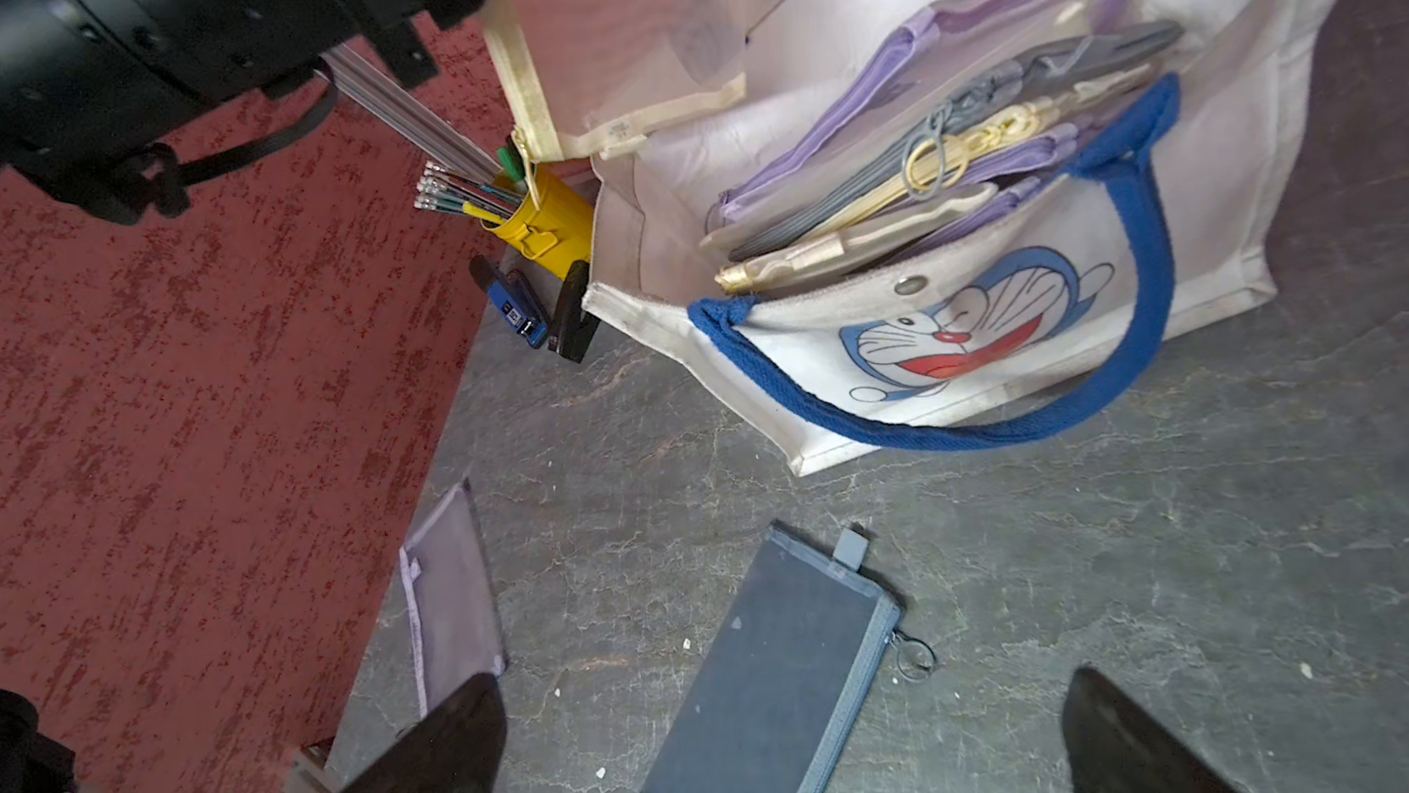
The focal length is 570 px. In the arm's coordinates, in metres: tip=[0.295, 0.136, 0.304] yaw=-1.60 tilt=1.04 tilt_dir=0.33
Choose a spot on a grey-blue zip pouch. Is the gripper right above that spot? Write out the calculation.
Grey-blue zip pouch: at (761, 708)
Where the gripper would land: (1045, 710)
Error right in the image ~ -0.185 m
Error up in the image ~ 0.000 m
Image right, in the arm's axes = (cos(yaw), sin(yaw)) = (cos(-1.60), sin(-1.60)) = (-0.029, -1.000)
Image up, in the arm's axes = (-sin(yaw), cos(yaw)) = (1.000, -0.029)
Move = error right * image right + error up * image up = -0.185 * (-0.029, -1.000) + 0.000 * (1.000, -0.029) = (0.005, 0.185) m
Goal = tip + move = (0.295, 0.136) + (0.005, 0.185) = (0.300, 0.321) m
Length of the move = sqrt(0.005**2 + 0.185**2) = 0.185 m
Lined up (within 0.02 m)? 0.185 >= 0.02, so no
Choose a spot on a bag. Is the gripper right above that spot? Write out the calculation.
Bag: at (1228, 153)
Where the gripper would land: (1045, 710)
Error right in the image ~ 0.131 m
Error up in the image ~ 0.197 m
Image right, in the arm's axes = (cos(yaw), sin(yaw)) = (cos(-1.60), sin(-1.60)) = (-0.029, -1.000)
Image up, in the arm's axes = (-sin(yaw), cos(yaw)) = (1.000, -0.029)
Move = error right * image right + error up * image up = 0.131 * (-0.029, -1.000) + 0.197 * (1.000, -0.029) = (0.193, -0.137) m
Goal = tip + move = (0.295, 0.136) + (0.193, -0.137) = (0.488, -0.001) m
Length of the move = sqrt(0.193**2 + (-0.137)**2) = 0.237 m
Lined up (within 0.02 m)? 0.237 >= 0.02, so no
